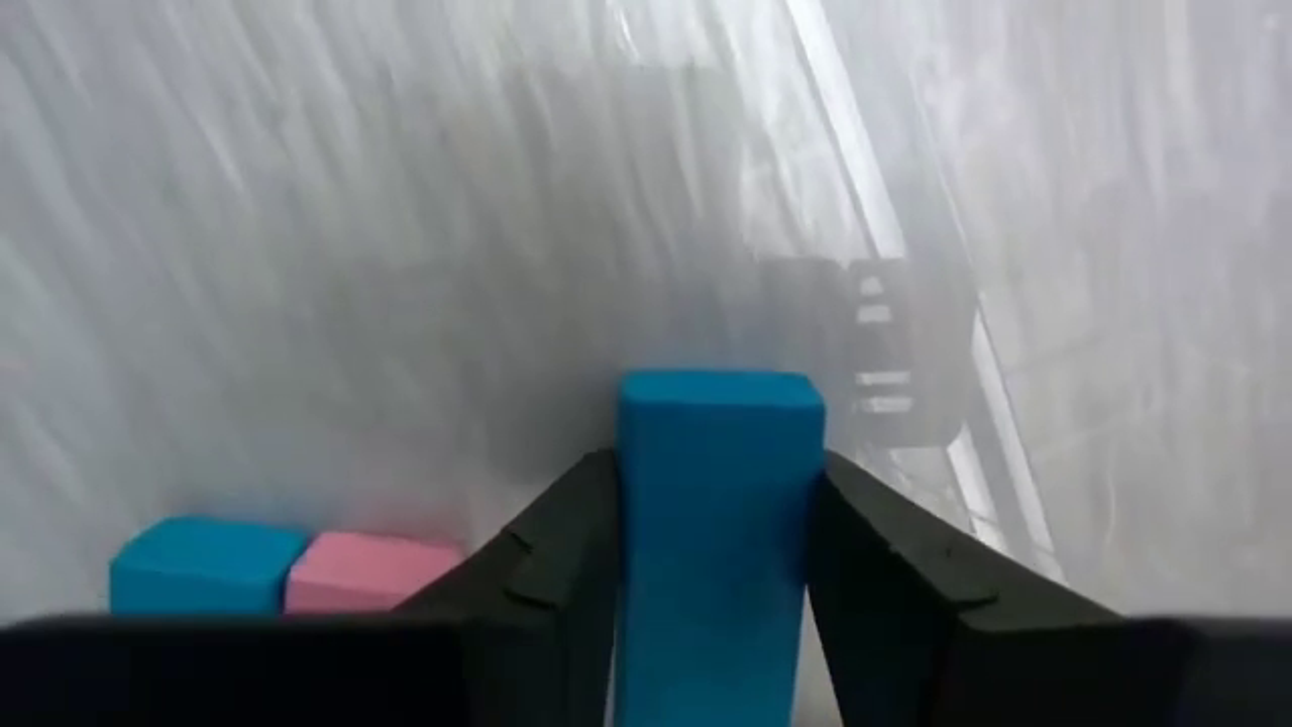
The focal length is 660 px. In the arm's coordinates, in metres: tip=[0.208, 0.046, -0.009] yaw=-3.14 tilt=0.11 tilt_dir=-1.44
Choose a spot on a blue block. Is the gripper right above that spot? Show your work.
Blue block: pixel (204, 564)
Going straight down, the gripper lands at: (711, 474)
Offset right in the image ~ -0.075 m
Offset up in the image ~ -0.008 m
Image right, in the arm's axes = (cos(yaw), sin(yaw)) = (cos(-3.14), sin(-3.14)) = (-1.000, -0.002)
Image up, in the arm's axes = (-sin(yaw), cos(yaw)) = (0.002, -1.000)
Move = offset right * image right + offset up * image up = -0.075 * (-1.000, -0.002) + (-0.008) * (0.002, -1.000) = (0.075, 0.008) m
New position = tip + move = (0.208, 0.046) + (0.075, 0.008) = (0.283, 0.054) m
Distance to move = sqrt(0.075**2 + 0.008**2) = 0.075 m
Lined up (within 0.02 m)? 0.075 >= 0.02, so no
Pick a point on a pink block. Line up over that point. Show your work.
Pink block: pixel (360, 572)
Going straight down, the gripper lands at: (711, 474)
Offset right in the image ~ -0.053 m
Offset up in the image ~ -0.010 m
Image right, in the arm's axes = (cos(yaw), sin(yaw)) = (cos(-3.14), sin(-3.14)) = (-1.000, -0.002)
Image up, in the arm's axes = (-sin(yaw), cos(yaw)) = (0.002, -1.000)
Move = offset right * image right + offset up * image up = -0.053 * (-1.000, -0.002) + (-0.010) * (0.002, -1.000) = (0.053, 0.010) m
New position = tip + move = (0.208, 0.046) + (0.053, 0.010) = (0.261, 0.056) m
Distance to move = sqrt(0.053**2 + 0.010**2) = 0.054 m
Lined up already (within 0.02 m)? 0.054 >= 0.02, so no
